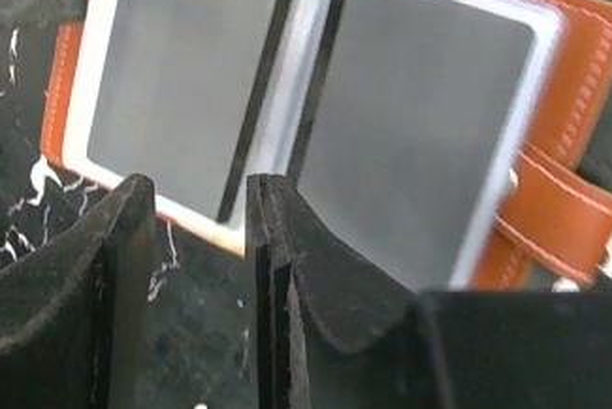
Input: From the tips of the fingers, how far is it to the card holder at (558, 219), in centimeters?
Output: Approximately 8.2 centimeters.
